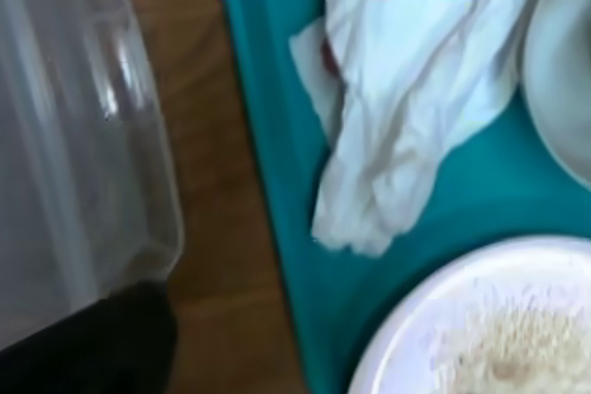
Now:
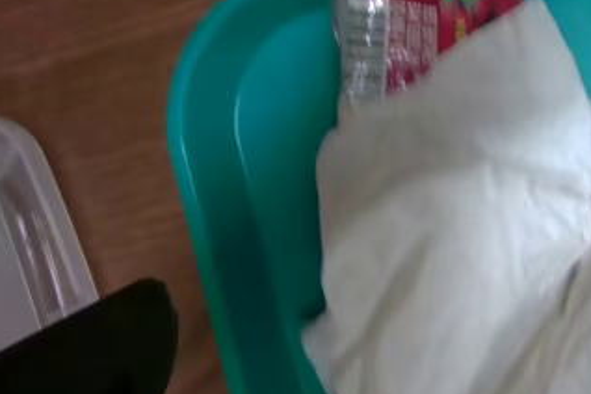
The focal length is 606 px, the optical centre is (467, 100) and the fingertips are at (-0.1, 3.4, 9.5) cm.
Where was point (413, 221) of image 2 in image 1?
out of view
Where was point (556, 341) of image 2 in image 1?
[470, 25]
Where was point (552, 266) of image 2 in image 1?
out of view
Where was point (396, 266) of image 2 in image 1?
out of view
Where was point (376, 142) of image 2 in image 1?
out of view
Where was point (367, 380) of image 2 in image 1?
[353, 36]
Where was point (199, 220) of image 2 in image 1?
out of view
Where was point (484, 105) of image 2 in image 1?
out of view
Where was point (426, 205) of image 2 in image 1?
out of view
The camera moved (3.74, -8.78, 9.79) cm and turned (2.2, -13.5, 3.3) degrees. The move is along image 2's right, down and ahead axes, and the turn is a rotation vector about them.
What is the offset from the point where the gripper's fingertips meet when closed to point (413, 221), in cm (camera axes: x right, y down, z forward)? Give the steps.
In image 1: out of view, so can't triangulate
Estimated depth ≈ 15.6 cm
Right of the camera = (x - centre x) × depth / focal length = (413 - 467) × 15.6 / 606 = -1.4 cm
Down from the camera = (y - centre y) × depth / focal length = (221 - 100) × 15.6 / 606 = 3.1 cm
From the fingertips = (right, down, depth) - fingertips = (-1.4, 3.1, 15.6) - (-0.1, 3.4, 9.5) = (-1.3, -0.3, 6.1) cm
Between the fingers? no
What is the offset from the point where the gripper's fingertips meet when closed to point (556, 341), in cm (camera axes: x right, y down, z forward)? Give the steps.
In image 1: (470, 25)
Lens distortion: small
With the camera's turn undone = (470, 25) rotated by (-2.2, 13.5, -3.3) degrees = (611, 43)
Disparity in y = 43 - 341 = -298 px
Pixels from centre = 43 - 100 = -57 px
Depth = (focal length × move down - pixels from centre × move ahead) / disparity = (606 × (-8.78) - (-57) × 9.79) / (-298) = (-5320.68 - (-558.03)) / (-298) = -4762.65 / (-298) = 16.0 cm
Right of the camera = (x - centre x) × depth / focal length = (556 - 467) × 16.0 / 606 = 2.3 cm
Down from the camera = (y - centre y) × depth / focal length = (341 - 100) × 16.0 / 606 = 6.4 cm
From the fingertips = (right, down, depth) - fingertips = (2.3, 6.4, 16.0) - (-0.1, 3.4, 9.5) = (2.4, 3.0, 6.5) cm
Between the fingers? no
